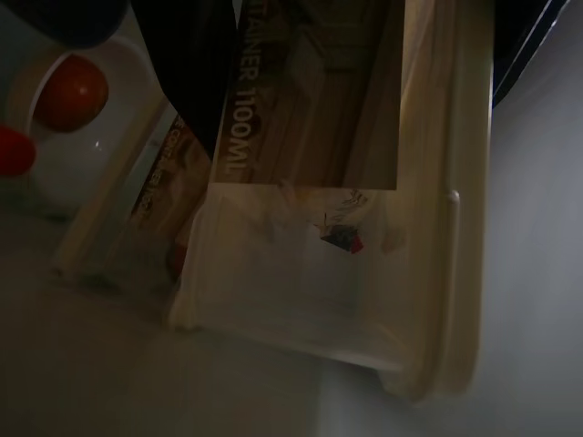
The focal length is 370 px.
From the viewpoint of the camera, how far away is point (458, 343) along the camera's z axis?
69 mm

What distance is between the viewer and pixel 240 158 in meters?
0.069

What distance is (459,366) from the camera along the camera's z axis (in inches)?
2.70

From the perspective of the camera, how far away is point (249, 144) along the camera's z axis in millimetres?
69

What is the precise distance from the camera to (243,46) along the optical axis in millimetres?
69

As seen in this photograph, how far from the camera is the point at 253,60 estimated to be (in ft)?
0.222

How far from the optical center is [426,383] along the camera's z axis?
0.219 feet
